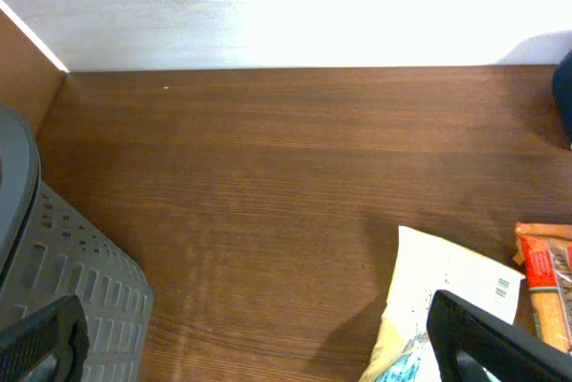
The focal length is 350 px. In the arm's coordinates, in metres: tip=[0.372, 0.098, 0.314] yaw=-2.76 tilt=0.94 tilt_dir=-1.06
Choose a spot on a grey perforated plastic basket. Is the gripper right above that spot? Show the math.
Grey perforated plastic basket: pixel (11, 252)
Spot straight below the gripper: (308, 354)
Error right in the picture ≈ -0.137 m
Error up in the picture ≈ 0.037 m
Picture right, in the arm's axes = (cos(yaw), sin(yaw)) = (cos(-2.76), sin(-2.76)) = (-0.928, -0.372)
Picture up, in the arm's axes = (-sin(yaw), cos(yaw)) = (0.372, -0.928)
Move = error right · picture right + error up · picture up = -0.137 · (-0.928, -0.372) + 0.037 · (0.372, -0.928) = (0.141, 0.017) m
New position = tip + move = (0.372, 0.098) + (0.141, 0.017) = (0.513, 0.115) m
Length of the move = √(0.141² + 0.017²) = 0.142 m
Lined up (within 0.02 m)? 0.142 ≥ 0.02, so no
